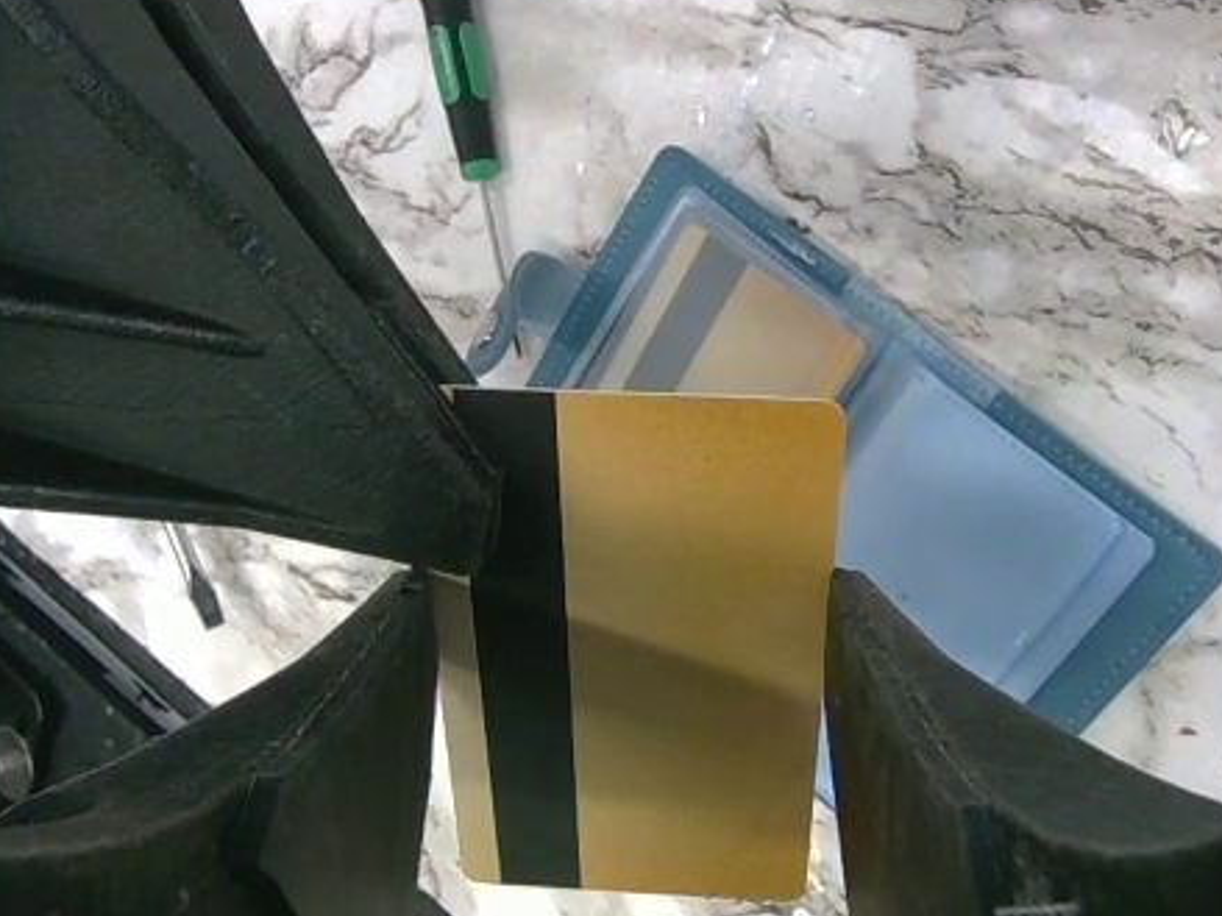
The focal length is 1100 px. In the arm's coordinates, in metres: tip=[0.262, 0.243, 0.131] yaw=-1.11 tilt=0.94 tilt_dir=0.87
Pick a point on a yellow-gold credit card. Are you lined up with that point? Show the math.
Yellow-gold credit card: at (633, 644)
Spot straight below the gripper: (645, 599)
Offset right in the picture: about 0.000 m
Offset up in the picture: about -0.005 m
Picture right, in the arm's axes = (cos(yaw), sin(yaw)) = (cos(-1.11), sin(-1.11)) = (0.445, -0.896)
Picture up, in the arm's axes = (-sin(yaw), cos(yaw)) = (0.896, 0.445)
Move = offset right * picture right + offset up * picture up = 0.000 * (0.445, -0.896) + (-0.005) * (0.896, 0.445) = (-0.004, -0.002) m
Goal = tip + move = (0.262, 0.243) + (-0.004, -0.002) = (0.258, 0.241) m
Length of the move = sqrt((-0.004)^2 + (-0.002)^2) = 0.004 m
Lined up (within 0.02 m)? 0.004 < 0.02, so yes
